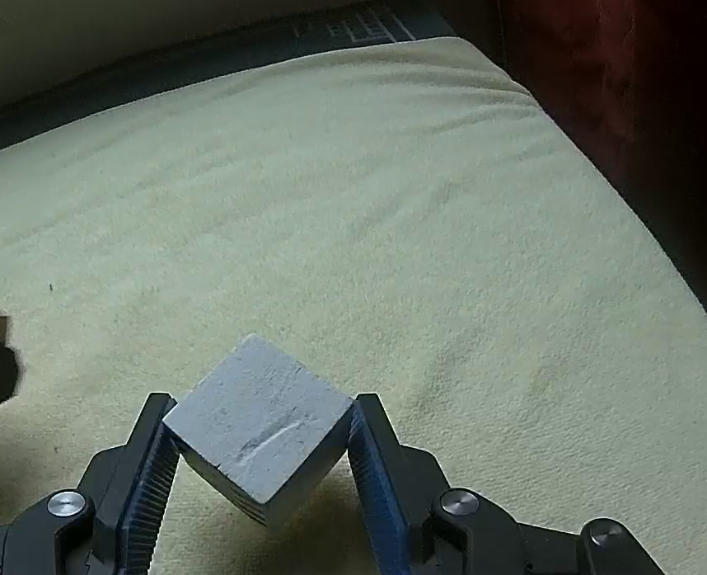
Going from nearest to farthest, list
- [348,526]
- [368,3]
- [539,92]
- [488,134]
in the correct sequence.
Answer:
[348,526] < [488,134] < [539,92] < [368,3]

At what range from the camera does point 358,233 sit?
0.20m

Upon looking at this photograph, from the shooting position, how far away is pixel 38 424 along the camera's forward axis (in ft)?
0.49

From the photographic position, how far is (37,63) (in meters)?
0.37

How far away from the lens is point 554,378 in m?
0.14

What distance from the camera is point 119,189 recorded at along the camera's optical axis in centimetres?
23.9

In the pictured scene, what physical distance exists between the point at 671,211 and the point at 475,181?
132mm

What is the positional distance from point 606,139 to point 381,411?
0.25m

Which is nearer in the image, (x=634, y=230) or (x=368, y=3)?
(x=634, y=230)

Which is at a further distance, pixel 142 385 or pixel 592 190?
pixel 592 190

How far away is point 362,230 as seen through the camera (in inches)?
7.70

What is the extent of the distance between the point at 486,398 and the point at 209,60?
325mm

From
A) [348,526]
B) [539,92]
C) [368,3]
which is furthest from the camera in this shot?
[368,3]

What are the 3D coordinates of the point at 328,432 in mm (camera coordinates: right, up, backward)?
(-5, -29, -100)

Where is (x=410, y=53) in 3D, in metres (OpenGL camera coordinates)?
(0.041, 0.150, -0.304)

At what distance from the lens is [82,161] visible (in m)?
0.27

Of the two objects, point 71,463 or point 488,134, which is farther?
point 488,134

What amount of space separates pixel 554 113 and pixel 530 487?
28.0cm

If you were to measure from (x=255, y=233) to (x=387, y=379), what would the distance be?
3.42 inches

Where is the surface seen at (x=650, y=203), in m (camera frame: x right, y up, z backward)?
(0.172, 0.045, -0.254)

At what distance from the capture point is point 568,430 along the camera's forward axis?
0.432 feet

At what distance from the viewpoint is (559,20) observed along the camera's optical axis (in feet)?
0.90

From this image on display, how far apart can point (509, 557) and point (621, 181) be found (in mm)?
262
